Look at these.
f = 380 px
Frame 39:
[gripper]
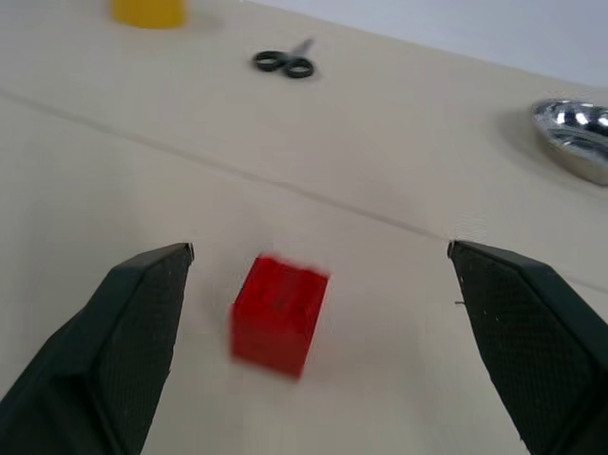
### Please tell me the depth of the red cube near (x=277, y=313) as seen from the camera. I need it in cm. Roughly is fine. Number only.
14

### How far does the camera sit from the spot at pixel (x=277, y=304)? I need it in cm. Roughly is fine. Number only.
14

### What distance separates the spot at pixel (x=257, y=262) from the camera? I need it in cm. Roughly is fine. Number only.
16

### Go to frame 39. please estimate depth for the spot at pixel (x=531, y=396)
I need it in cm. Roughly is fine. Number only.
7

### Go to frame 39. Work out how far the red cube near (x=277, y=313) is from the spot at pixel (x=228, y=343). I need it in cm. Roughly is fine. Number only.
4

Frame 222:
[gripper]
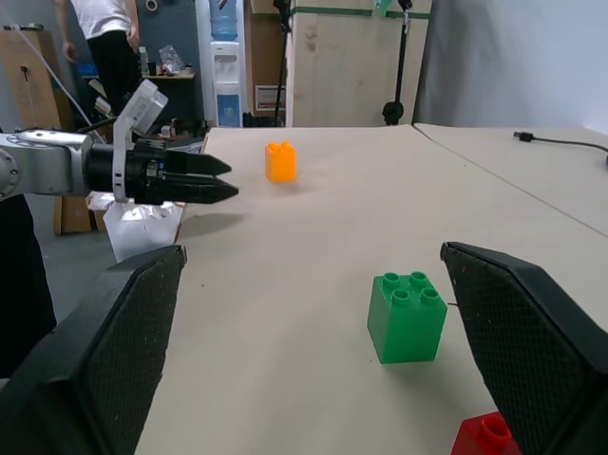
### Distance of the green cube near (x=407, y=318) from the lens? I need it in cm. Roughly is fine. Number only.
20

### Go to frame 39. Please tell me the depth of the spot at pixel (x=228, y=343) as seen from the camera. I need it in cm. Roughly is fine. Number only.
16

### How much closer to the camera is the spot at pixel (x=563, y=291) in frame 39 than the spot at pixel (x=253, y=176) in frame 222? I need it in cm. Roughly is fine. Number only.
41

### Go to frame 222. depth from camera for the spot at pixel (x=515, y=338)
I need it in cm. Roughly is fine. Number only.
7

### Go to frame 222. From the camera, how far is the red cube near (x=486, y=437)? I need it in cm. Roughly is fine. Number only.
13

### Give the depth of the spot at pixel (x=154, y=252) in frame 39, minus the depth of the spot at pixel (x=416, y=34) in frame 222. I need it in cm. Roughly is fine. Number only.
-115

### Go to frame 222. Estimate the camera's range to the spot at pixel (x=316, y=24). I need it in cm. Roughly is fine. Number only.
118

